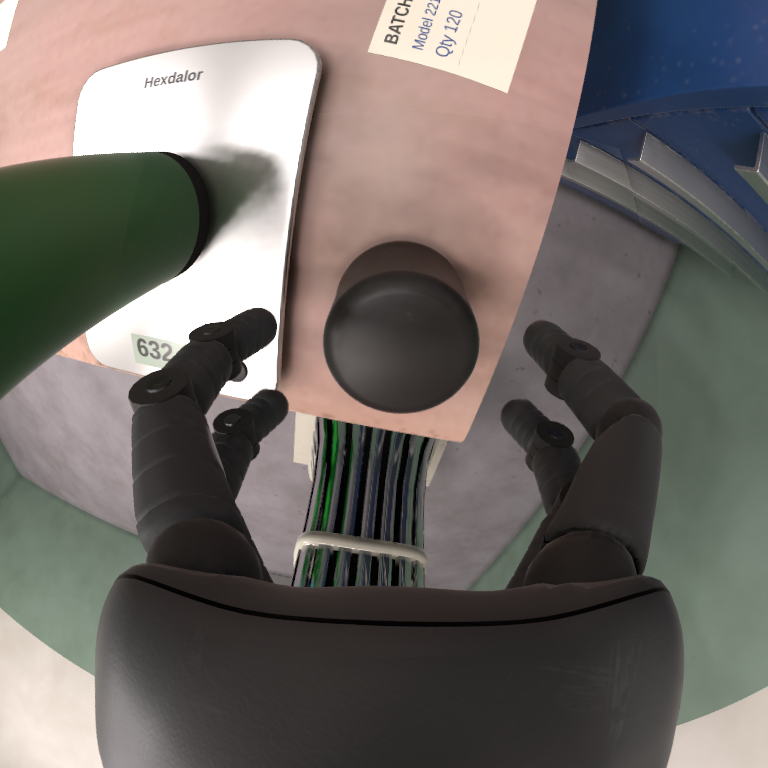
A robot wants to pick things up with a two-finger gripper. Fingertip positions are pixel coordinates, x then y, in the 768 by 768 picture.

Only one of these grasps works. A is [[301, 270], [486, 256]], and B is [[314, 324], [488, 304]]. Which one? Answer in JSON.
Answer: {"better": "B", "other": "slips"}

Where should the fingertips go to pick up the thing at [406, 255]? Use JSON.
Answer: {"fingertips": [[312, 322], [490, 323]]}

